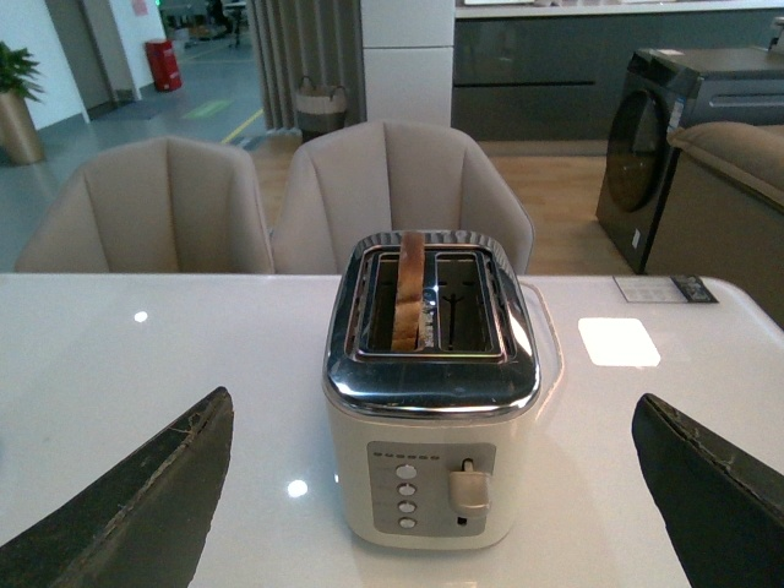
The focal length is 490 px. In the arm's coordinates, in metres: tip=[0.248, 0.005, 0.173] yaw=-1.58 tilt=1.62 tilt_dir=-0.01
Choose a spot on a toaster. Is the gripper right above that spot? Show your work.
Toaster: at (429, 418)
Going straight down, the gripper lands: below the image
Error right in the image ≈ 0.010 m
Error up in the image ≈ 0.158 m
Image right, in the arm's axes = (cos(yaw), sin(yaw)) = (cos(-1.58), sin(-1.58)) = (-0.009, -1.000)
Image up, in the arm's axes = (-sin(yaw), cos(yaw)) = (1.000, -0.009)
Move = error right * image right + error up * image up = 0.010 * (-0.009, -1.000) + 0.158 * (1.000, -0.009) = (0.158, -0.011) m
Goal = tip + move = (0.248, 0.005) + (0.158, -0.011) = (0.406, -0.006) m
Length of the move = sqrt(0.158^2 + (-0.011)^2) = 0.158 m
Lined up (within 0.02 m)? 0.158 >= 0.02, so no
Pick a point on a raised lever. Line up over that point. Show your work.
Raised lever: at (468, 486)
Going straight down, the gripper lands: below the image
Error right in the image ≈ 0.037 m
Error up in the image ≈ 0.155 m
Image right, in the arm's axes = (cos(yaw), sin(yaw)) = (cos(-1.58), sin(-1.58)) = (-0.009, -1.000)
Image up, in the arm's axes = (-sin(yaw), cos(yaw)) = (1.000, -0.009)
Move = error right * image right + error up * image up = 0.037 * (-0.009, -1.000) + 0.155 * (1.000, -0.009) = (0.155, -0.038) m
Goal = tip + move = (0.248, 0.005) + (0.155, -0.038) = (0.403, -0.033) m
Length of the move = sqrt(0.155^2 + (-0.038)^2) = 0.160 m
Lined up before the move (within 0.02 m)? 0.160 >= 0.02, so no
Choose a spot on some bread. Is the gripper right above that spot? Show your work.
Bread: at (410, 293)
Going straight down, the gripper lands: below the image
Error right in the image ≈ 0.001 m
Error up in the image ≈ 0.248 m
Image right, in the arm's axes = (cos(yaw), sin(yaw)) = (cos(-1.58), sin(-1.58)) = (-0.009, -1.000)
Image up, in the arm's axes = (-sin(yaw), cos(yaw)) = (1.000, -0.009)
Move = error right * image right + error up * image up = 0.001 * (-0.009, -1.000) + 0.248 * (1.000, -0.009) = (0.248, -0.003) m
Goal = tip + move = (0.248, 0.005) + (0.248, -0.003) = (0.496, 0.002) m
Length of the move = sqrt(0.248^2 + (-0.003)^2) = 0.248 m
Lined up (within 0.02 m)? 0.248 >= 0.02, so no
